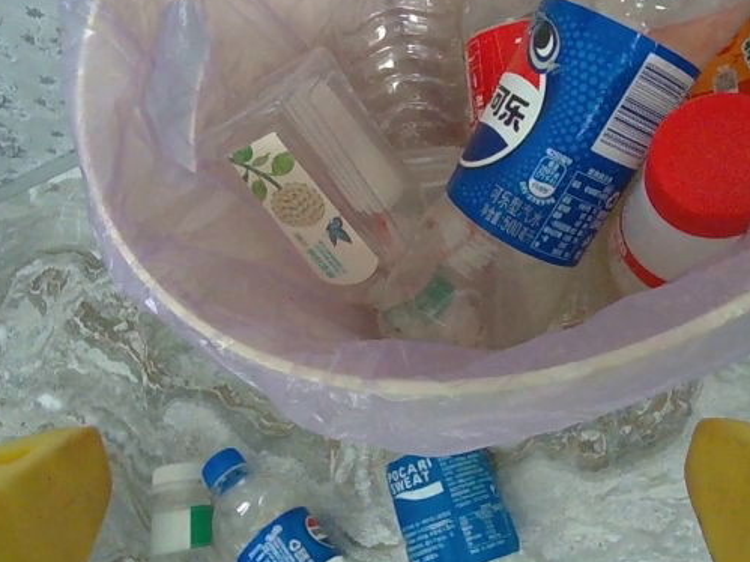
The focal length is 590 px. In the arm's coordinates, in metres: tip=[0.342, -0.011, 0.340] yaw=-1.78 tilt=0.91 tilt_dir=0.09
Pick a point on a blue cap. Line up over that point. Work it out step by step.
Blue cap: pixel (226, 469)
Where the gripper would land: (579, 478)
Error right in the picture: about -0.239 m
Error up in the picture: about 0.010 m
Picture right, in the arm's axes = (cos(yaw), sin(yaw)) = (cos(-1.78), sin(-1.78)) = (-0.208, -0.978)
Picture up, in the arm's axes = (-sin(yaw), cos(yaw)) = (0.978, -0.208)
Move = error right * picture right + error up * picture up = -0.239 * (-0.208, -0.978) + 0.010 * (0.978, -0.208) = (0.059, 0.232) m
Goal = tip + move = (0.342, -0.011) + (0.059, 0.232) = (0.401, 0.221) m
Length of the move = sqrt(0.059^2 + 0.232^2) = 0.239 m
Lined up to begin with (within 0.02 m)? 0.239 >= 0.02, so no
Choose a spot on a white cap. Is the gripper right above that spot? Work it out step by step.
White cap: pixel (182, 471)
Where the gripper would land: (579, 478)
Error right in the picture: about -0.279 m
Error up in the picture: about 0.009 m
Picture right, in the arm's axes = (cos(yaw), sin(yaw)) = (cos(-1.78), sin(-1.78)) = (-0.208, -0.978)
Picture up, in the arm's axes = (-sin(yaw), cos(yaw)) = (0.978, -0.208)
Move = error right * picture right + error up * picture up = -0.279 * (-0.208, -0.978) + 0.009 * (0.978, -0.208) = (0.067, 0.271) m
Goal = tip + move = (0.342, -0.011) + (0.067, 0.271) = (0.409, 0.260) m
Length of the move = sqrt(0.067^2 + 0.271^2) = 0.279 m
Lined up (within 0.02 m)? 0.279 >= 0.02, so no
